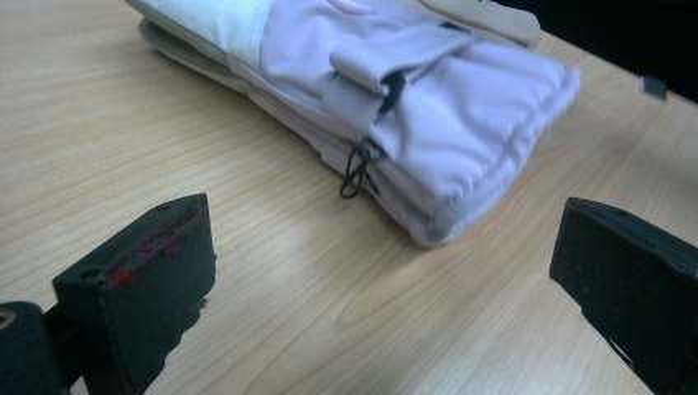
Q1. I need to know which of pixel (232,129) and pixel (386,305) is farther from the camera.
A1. That's pixel (232,129).

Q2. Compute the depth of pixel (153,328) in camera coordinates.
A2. Roughly 0.065 metres from the viewpoint.

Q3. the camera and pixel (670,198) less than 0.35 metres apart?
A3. yes

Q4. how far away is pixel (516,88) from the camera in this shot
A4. The depth is 0.165 metres.

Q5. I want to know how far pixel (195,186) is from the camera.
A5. It's 0.172 metres away.

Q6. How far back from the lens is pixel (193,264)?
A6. About 0.077 metres.

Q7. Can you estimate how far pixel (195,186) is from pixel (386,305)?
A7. Around 0.106 metres.

